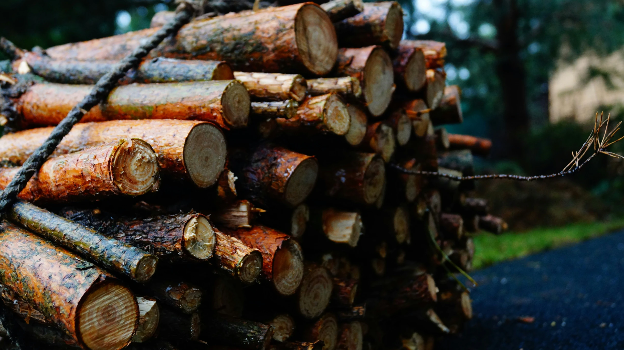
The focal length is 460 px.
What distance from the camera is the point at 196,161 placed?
1.94 m

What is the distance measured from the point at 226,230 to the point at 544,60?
929 centimetres

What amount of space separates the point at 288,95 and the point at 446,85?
1950 mm

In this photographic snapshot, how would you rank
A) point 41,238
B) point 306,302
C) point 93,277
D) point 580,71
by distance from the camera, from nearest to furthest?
1. point 93,277
2. point 41,238
3. point 306,302
4. point 580,71

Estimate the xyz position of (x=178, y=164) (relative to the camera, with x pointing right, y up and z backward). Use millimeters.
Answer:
(-548, 43, -1876)

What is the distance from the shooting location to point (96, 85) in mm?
2416

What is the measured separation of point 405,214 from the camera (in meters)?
2.96

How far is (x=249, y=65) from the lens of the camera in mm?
2518

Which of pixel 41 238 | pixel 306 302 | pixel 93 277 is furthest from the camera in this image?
pixel 306 302

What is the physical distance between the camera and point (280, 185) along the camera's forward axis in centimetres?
215

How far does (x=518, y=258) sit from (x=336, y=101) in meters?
4.72

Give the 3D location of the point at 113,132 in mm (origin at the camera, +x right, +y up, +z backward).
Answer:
(-941, 203, -2164)

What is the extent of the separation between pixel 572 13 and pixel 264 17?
874 centimetres

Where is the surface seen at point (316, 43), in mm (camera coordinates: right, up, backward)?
(25, 713, -2496)

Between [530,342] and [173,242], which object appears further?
[530,342]

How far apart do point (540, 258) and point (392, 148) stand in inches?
158

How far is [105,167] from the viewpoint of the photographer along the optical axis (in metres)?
1.73

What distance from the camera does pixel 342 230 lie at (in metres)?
2.49

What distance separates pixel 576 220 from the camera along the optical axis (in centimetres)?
819

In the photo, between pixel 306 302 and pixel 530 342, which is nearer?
pixel 306 302

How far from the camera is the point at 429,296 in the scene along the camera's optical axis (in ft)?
9.28

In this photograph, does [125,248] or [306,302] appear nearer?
[125,248]

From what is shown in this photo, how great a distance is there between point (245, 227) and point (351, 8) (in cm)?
139
